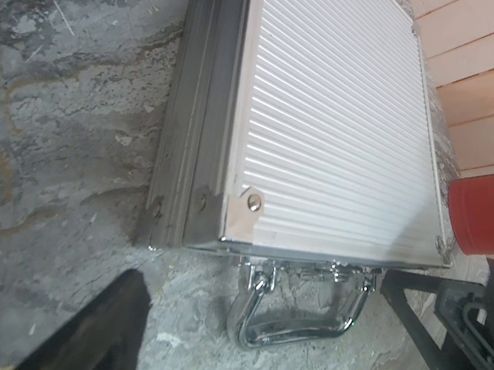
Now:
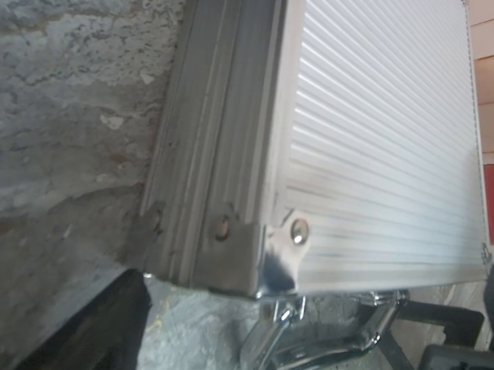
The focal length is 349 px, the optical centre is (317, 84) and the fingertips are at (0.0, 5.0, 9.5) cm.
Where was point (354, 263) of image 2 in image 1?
[305, 232]
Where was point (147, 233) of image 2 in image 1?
[151, 220]
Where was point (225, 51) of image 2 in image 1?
[204, 84]
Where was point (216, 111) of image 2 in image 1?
[197, 125]
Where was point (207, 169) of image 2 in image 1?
[191, 164]
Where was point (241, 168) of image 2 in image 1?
[214, 160]
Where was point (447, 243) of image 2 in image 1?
[393, 230]
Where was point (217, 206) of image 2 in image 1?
[198, 189]
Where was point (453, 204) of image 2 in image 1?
[403, 199]
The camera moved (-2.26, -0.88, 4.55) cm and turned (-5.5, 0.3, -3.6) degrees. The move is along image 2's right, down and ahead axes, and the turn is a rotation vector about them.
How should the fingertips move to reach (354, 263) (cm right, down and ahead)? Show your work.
Same point in image 1: (305, 232)
Lens distortion: small
With the camera's turn undone = (305, 232) rotated by (5.5, -0.3, 3.6) degrees = (296, 193)
Shift in y = 193 - 263 = -70 px
Pixels from centre = 193 - 84 = 109 px
Depth = (focal length * move down - pixels from centre * move ahead) / shift = (349 * (-0.88) - 109 * 4.55) / (-70) = (-307.12 - 495.95) / (-70) = -803.07 / (-70) = 11.5 cm
Right of the camera ≈ 1.2 cm
Down from the camera ≈ 5.5 cm
Offset = (right, down, depth) - fingertips = (1.2, 5.5, 11.5) - (0.0, 5.0, 9.5) = (1.2, 0.5, 2.0) cm
Between the fingers? no
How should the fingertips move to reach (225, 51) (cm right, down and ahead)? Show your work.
Same point in image 1: (204, 84)
Lens distortion: small
With the camera's turn undone = (204, 84) rotated by (5.5, -0.3, 3.6) degrees = (203, 43)
Shift in x = 203 - 225 = -22 px
Pixels from centre = 203 - 317 = -114 px
Depth = (focal length * move right - pixels from centre * move ahead) / shift = (349 * (-2.26) - (-114) * 4.55) / (-22) = (-788.74 - (-518.7)) / (-22) = -270.04 / (-22) = 12.3 cm
Right of the camera = (x - centre x) * depth / focal length = (225 - 317) * 12.3 / 349 = -3.2 cm
Down from the camera = (y - centre y) * depth / focal length = (51 - 84) * 12.3 / 349 = -1.2 cm
Offset = (right, down, depth) - fingertips = (-3.2, -1.2, 12.3) - (0.0, 5.0, 9.5) = (-3.2, -6.2, 2.8) cm
Between the fingers? no
